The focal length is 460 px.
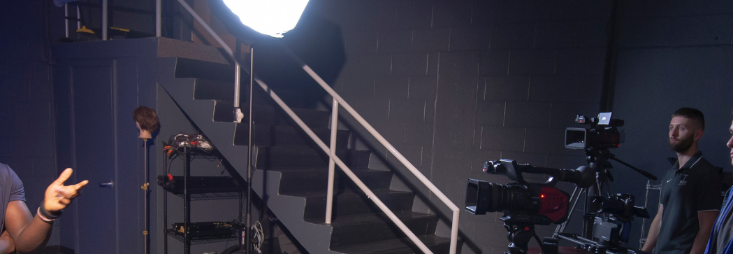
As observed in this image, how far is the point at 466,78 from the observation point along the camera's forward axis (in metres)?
3.61

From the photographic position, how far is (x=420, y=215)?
12.2 feet

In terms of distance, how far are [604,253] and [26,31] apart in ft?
14.7

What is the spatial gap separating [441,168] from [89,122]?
2941 mm

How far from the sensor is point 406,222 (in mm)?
3522

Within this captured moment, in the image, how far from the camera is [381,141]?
9.77ft

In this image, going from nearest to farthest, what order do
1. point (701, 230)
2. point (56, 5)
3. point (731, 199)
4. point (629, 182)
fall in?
point (731, 199)
point (701, 230)
point (629, 182)
point (56, 5)

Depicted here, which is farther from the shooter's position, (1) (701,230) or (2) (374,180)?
(2) (374,180)

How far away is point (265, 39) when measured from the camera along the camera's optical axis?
7.60ft

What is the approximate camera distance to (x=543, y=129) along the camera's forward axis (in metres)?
3.37

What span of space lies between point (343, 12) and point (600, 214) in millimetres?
2624

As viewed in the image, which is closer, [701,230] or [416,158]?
[701,230]

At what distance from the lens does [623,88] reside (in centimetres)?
321

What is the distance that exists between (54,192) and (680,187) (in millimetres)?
2852

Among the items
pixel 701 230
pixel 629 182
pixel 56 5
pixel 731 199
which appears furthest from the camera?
pixel 56 5

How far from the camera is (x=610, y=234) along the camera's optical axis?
227 cm

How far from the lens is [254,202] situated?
4061 millimetres

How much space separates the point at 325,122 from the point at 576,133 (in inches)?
90.2

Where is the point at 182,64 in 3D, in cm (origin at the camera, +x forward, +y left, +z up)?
(331, 138, 47)

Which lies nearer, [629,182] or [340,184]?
[629,182]

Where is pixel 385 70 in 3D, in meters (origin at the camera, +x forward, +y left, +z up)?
(3.97, -0.14, 0.49)

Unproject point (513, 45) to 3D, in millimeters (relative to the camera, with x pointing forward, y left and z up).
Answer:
(3454, -1042, 597)

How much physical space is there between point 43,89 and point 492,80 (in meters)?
3.79
